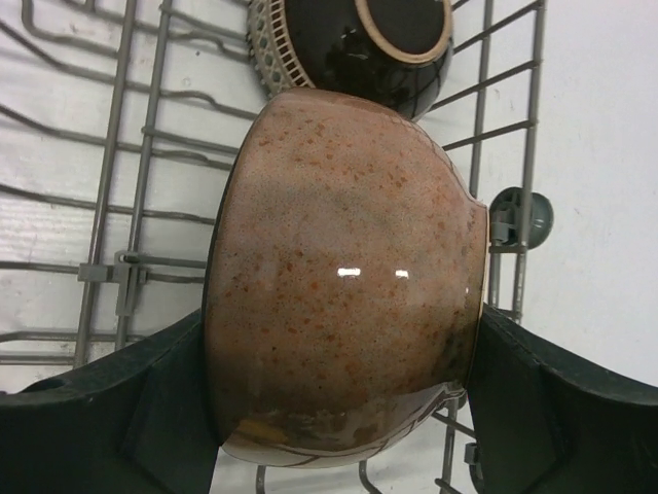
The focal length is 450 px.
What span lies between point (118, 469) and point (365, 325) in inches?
2.08

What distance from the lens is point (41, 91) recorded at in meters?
0.199

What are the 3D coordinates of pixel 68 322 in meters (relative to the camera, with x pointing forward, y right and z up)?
(0.202, -0.114, -0.033)

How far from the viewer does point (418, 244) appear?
0.105 metres

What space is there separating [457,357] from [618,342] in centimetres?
34.1

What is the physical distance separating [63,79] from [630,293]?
17.31 inches

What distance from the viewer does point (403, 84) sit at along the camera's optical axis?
214 millimetres

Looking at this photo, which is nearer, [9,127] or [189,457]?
[189,457]

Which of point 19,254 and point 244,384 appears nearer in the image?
point 244,384

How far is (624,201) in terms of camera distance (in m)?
0.377

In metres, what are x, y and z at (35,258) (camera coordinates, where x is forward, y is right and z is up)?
(0.197, -0.125, -0.005)

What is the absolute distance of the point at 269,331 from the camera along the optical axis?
9.9 cm

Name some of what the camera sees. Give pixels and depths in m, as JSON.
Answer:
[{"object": "speckled terracotta bowl", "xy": [345, 257], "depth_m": 0.100}, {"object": "dish rack", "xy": [125, 165], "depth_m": 0.212}, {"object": "dark brown bowl", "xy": [366, 31], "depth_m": 0.193}]

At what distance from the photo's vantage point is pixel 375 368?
10.1 centimetres

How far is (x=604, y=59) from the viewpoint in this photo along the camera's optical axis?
368mm

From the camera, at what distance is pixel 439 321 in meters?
0.107

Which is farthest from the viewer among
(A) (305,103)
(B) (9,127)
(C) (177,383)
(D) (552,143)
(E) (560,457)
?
(D) (552,143)

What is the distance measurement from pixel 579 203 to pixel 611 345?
0.127 m
